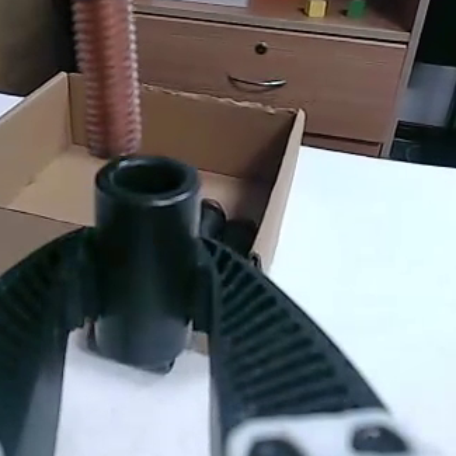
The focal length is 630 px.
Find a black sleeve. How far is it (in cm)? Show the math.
Location: (146, 256)
Endpoints: (140, 368), (153, 155)
Size in the image = sqrt((153 - 140)^2 + (368 - 155)^2) = 213 px
True size: about 4.6 cm
Depth = focal length * true size / size in the image = 630 * 4.6 / 213 = 13.6 cm
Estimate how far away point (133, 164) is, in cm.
13.4
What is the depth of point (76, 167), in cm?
47.7
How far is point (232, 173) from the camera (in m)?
0.477
